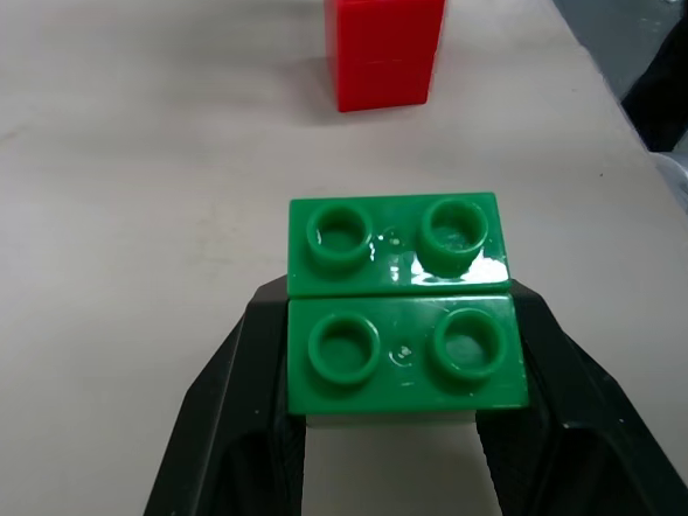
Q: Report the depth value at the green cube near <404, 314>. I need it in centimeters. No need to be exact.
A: 7cm
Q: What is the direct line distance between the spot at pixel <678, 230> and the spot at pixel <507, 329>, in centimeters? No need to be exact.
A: 10cm
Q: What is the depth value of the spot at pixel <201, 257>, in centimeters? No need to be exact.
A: 12cm
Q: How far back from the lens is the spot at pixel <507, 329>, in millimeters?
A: 70mm
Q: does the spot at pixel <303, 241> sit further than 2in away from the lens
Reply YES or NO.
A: YES
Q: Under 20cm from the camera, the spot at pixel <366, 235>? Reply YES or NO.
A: YES
